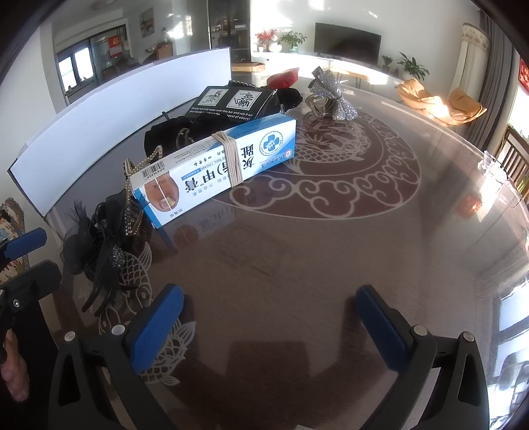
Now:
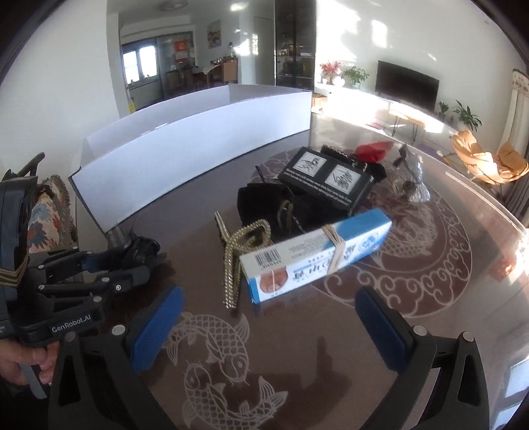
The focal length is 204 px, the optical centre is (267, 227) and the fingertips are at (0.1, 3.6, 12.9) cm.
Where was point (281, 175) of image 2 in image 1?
[187, 114]
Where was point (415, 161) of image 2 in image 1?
[331, 78]
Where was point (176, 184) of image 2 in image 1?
[102, 152]
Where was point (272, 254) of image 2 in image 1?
[158, 165]
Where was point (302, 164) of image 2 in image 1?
[206, 99]
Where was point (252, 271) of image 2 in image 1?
[137, 184]
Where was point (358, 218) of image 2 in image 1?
[254, 121]
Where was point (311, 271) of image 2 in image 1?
[206, 179]
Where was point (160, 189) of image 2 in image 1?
[87, 161]
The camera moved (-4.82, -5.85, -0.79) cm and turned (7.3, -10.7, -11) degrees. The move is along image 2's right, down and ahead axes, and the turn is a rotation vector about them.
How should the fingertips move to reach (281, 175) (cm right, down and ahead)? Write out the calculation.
Same point in image 1: (187, 114)
Lens distortion: too large to triangulate
Estimated depth ≈ 24.6 cm
Right of the camera = (x - centre x) * depth / focal length = (281 - 267) * 24.6 / 204 = 1.7 cm
Down from the camera = (y - centre y) * depth / focal length = (175 - 227) * 24.6 / 204 = -6.3 cm
Offset = (right, down, depth) - fingertips = (1.7, -6.3, 24.6) - (0.1, 3.6, 12.9) = (1.6, -9.9, 11.7) cm
Between the fingers? no
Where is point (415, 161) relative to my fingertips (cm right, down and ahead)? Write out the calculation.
Same point in image 1: (331, 78)
Lens distortion: too large to triangulate
Estimated depth ≈ 21.9 cm
Right of the camera ≈ 20.6 cm
Down from the camera ≈ -9.2 cm
Offset = (right, down, depth) - fingertips = (20.6, -9.2, 21.9) - (0.1, 3.6, 12.9) = (20.5, -12.8, 9.0) cm
Between the fingers? no
